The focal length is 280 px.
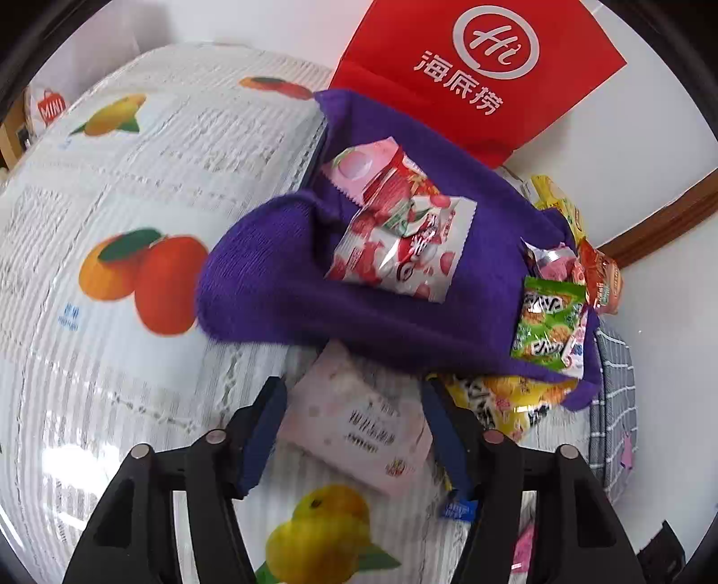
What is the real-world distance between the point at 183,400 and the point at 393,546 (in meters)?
0.132

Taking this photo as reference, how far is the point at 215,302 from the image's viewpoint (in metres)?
0.101

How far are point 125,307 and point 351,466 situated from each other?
0.130 m

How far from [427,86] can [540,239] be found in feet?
0.719

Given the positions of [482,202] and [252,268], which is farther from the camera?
[482,202]

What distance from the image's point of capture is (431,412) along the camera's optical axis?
10.0cm

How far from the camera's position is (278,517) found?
0.096m

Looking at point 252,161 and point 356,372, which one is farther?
point 252,161

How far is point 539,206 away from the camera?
32.5 centimetres

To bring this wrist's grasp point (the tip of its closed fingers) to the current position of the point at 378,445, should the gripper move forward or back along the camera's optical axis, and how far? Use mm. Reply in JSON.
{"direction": "back", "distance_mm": 18}

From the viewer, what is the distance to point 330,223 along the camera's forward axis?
13.1 cm

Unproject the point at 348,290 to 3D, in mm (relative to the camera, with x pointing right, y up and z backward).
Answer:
(-3, 11, -143)

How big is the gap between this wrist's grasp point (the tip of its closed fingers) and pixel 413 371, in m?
0.036

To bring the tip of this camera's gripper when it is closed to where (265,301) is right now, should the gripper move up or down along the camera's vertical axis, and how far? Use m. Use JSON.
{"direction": "up", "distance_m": 0.039}

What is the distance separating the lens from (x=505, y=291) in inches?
8.47

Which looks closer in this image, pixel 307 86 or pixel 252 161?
pixel 252 161

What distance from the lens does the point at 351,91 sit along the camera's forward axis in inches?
7.03

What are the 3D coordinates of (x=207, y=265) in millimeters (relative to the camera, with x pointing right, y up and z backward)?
(-58, 18, -99)

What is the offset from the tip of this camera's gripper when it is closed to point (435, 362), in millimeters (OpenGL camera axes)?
(42, 9, -4)

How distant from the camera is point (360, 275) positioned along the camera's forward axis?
0.145 m

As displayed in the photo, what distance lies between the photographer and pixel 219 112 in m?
0.162

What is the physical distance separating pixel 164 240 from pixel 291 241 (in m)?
0.075

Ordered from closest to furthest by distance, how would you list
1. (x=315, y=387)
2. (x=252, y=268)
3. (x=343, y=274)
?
(x=252, y=268)
(x=315, y=387)
(x=343, y=274)

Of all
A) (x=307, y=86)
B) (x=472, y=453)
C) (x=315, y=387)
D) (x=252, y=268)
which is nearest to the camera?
(x=472, y=453)

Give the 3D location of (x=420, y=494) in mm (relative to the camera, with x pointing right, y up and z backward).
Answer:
(38, -103, -128)

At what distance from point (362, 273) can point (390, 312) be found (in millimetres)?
27

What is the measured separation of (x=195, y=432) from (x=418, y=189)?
17.2 centimetres
